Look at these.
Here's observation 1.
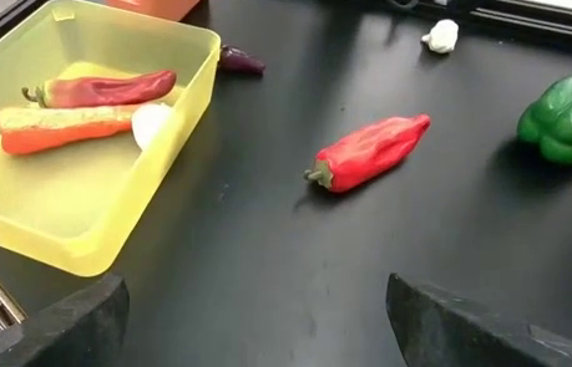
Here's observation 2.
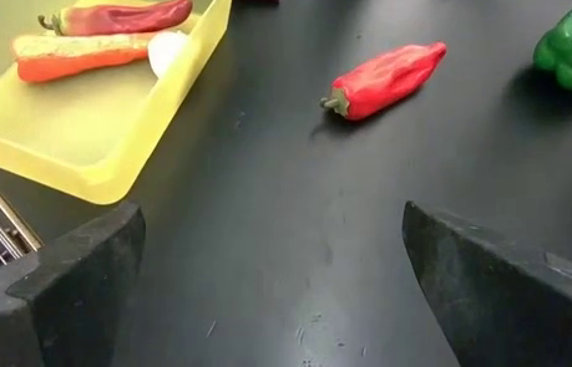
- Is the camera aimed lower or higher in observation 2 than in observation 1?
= lower
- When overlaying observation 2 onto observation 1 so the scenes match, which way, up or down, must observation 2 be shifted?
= down
